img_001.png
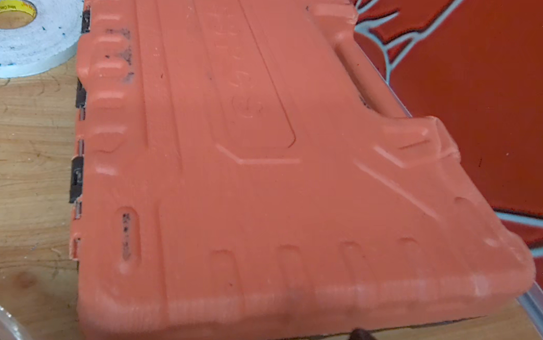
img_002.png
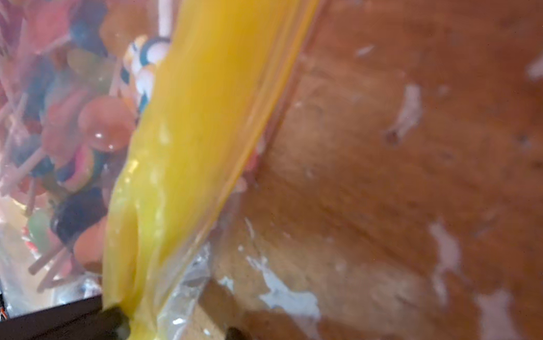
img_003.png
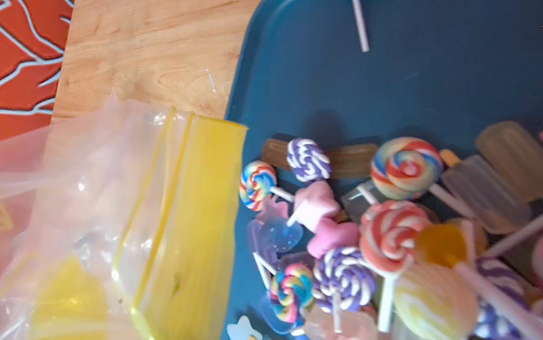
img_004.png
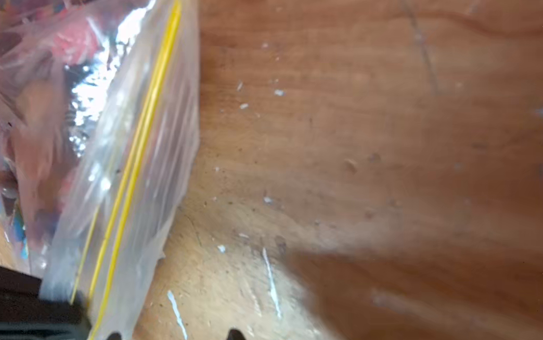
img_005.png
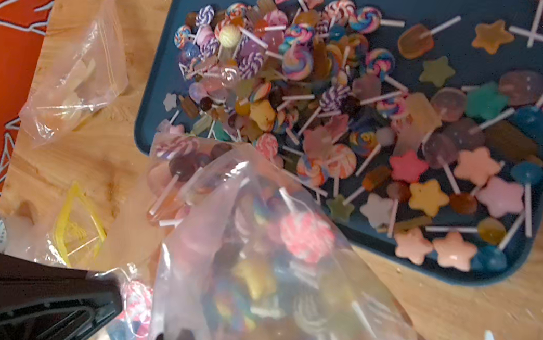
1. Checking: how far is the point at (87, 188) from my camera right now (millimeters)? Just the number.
479
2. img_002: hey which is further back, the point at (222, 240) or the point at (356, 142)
point at (222, 240)
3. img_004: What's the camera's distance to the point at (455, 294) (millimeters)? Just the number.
94
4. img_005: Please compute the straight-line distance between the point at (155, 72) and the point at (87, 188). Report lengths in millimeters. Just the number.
197
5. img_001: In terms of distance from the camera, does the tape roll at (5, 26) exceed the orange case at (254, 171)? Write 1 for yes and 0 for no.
1
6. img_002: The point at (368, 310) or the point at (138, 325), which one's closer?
point at (368, 310)
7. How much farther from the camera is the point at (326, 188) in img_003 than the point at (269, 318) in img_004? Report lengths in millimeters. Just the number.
67
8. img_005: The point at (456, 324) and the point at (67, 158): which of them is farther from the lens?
point at (67, 158)
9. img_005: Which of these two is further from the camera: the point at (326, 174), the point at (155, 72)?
point at (155, 72)
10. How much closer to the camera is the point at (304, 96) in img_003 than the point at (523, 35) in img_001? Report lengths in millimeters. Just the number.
96
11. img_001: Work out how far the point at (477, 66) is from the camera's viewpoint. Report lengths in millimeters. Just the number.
337
